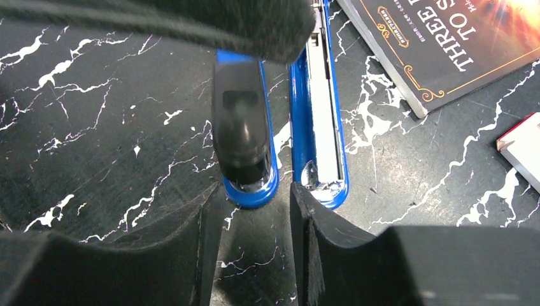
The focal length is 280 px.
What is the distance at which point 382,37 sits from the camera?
0.689ft

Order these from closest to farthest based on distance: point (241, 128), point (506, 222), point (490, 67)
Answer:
point (241, 128) < point (506, 222) < point (490, 67)

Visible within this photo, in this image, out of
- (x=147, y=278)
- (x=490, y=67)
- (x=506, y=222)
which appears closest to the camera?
(x=147, y=278)

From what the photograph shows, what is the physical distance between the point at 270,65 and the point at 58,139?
0.17 metres

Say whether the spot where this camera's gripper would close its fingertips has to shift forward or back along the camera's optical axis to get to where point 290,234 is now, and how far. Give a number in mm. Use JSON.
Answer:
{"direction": "forward", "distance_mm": 33}

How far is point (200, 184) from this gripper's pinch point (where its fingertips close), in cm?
5.9

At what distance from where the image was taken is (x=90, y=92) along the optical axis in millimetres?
211

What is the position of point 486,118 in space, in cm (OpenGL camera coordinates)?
(16.1, 2.8, -20.3)

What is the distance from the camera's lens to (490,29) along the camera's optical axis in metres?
0.21

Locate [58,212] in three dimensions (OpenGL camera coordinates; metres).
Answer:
(-0.146, -0.039, -0.188)

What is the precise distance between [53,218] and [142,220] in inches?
2.41

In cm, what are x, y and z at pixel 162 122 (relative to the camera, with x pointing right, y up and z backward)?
(-8.0, 2.5, -20.4)

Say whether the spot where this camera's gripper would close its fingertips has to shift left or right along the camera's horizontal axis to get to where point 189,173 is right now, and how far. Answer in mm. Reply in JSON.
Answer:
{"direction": "left", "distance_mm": 49}

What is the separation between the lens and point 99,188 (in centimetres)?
19.2

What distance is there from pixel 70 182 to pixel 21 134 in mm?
56

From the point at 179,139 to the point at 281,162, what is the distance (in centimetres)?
7.6

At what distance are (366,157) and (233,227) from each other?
0.10 meters

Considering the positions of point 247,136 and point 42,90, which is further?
point 42,90

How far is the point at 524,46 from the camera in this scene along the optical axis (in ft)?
0.68

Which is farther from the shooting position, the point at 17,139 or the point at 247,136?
the point at 17,139

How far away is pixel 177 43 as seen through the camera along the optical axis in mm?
222

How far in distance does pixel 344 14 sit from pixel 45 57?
24.6 centimetres

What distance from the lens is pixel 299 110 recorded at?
19.6cm

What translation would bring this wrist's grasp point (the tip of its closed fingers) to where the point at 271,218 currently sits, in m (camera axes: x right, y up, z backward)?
(0.009, -0.024, -0.036)

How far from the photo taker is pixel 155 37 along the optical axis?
8.82 inches

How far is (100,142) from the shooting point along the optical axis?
0.20 meters

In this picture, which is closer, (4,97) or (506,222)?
(506,222)
